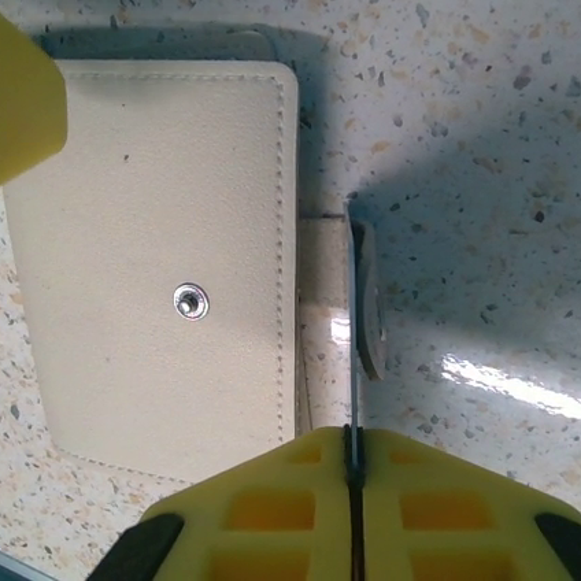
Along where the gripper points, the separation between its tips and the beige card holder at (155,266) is 4 centimetres.
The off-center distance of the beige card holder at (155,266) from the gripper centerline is 5 centimetres to the left.
